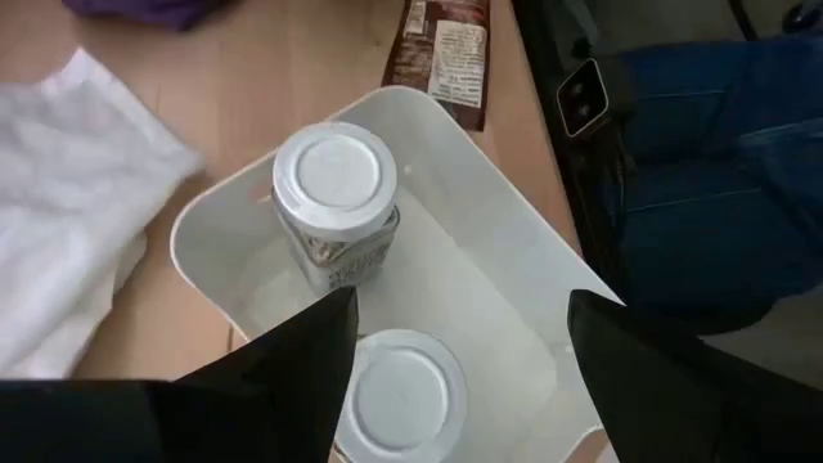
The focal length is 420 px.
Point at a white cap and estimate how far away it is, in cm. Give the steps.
Pixel: (336, 169)
Edge pixels: (273, 181), (396, 181)
Size in pixels = 396 - 273 = 123 px
Actual size ~ 4.4 cm
Depth = focal length * actual size / size in pixels = 420 * 4.4 / 123 = 15.0 cm
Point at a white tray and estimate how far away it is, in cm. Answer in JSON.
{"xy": [476, 281], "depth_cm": 27.0}
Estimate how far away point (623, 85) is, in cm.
27.6
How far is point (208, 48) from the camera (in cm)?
28.7
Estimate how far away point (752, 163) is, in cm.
54.0
